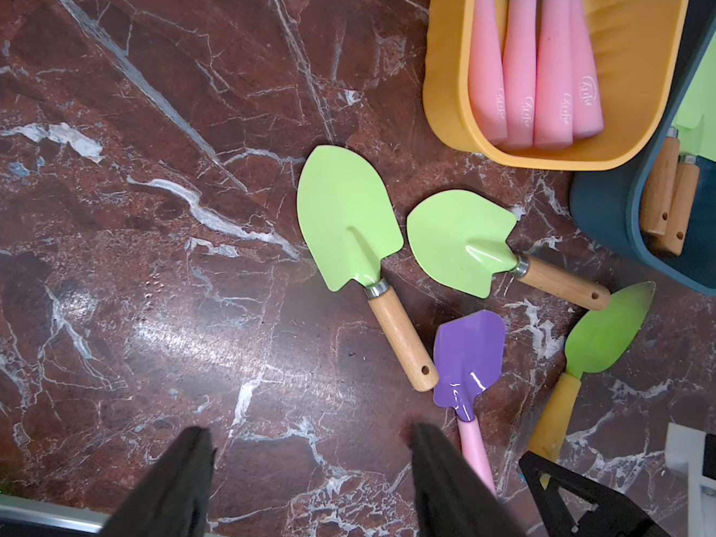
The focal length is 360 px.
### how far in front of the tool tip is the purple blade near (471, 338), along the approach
About 17.6 cm along the axis.

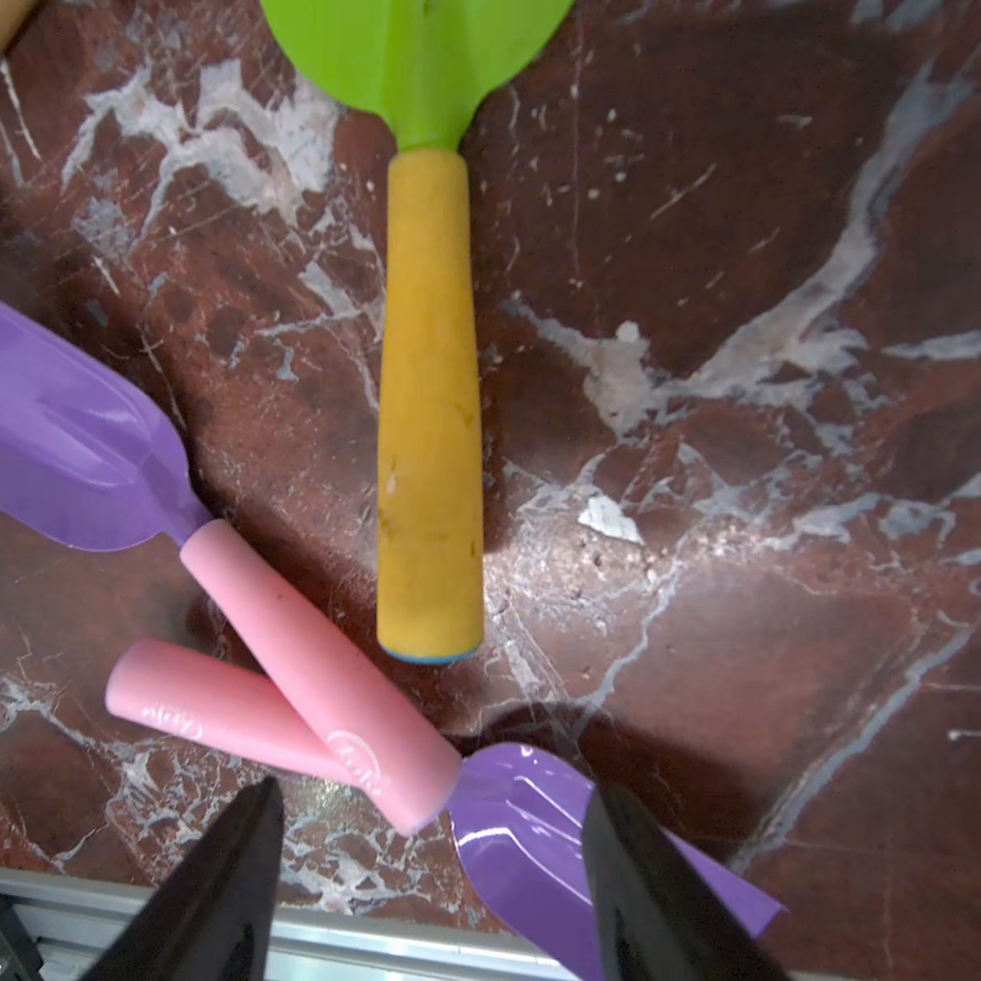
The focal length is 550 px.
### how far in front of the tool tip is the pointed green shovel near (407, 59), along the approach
About 7.8 cm along the axis.

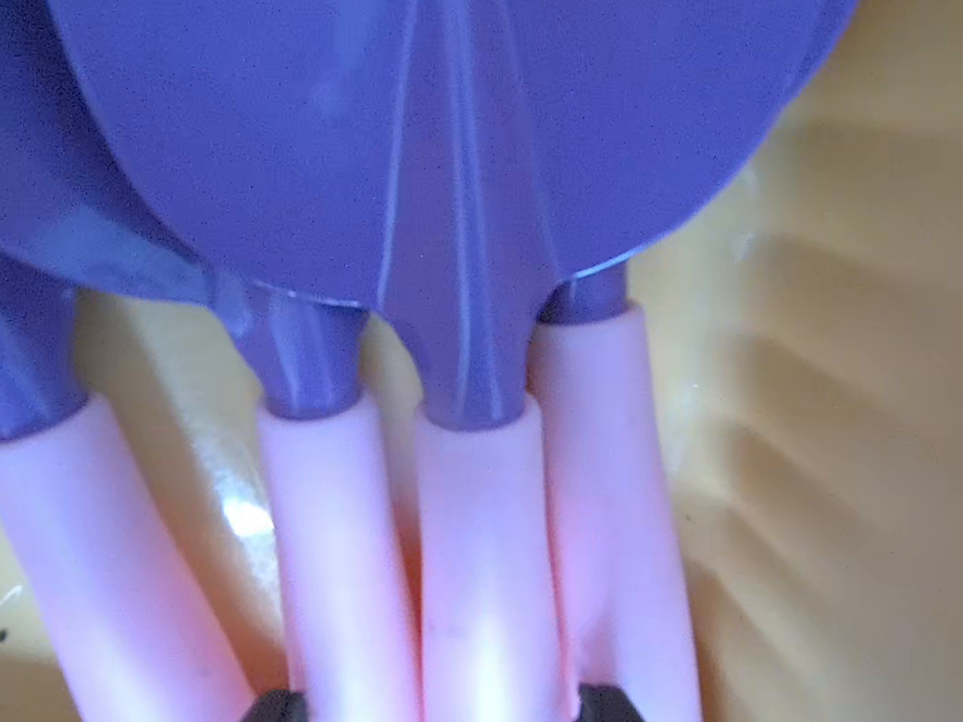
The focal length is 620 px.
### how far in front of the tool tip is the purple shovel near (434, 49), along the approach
About 0.6 cm along the axis.

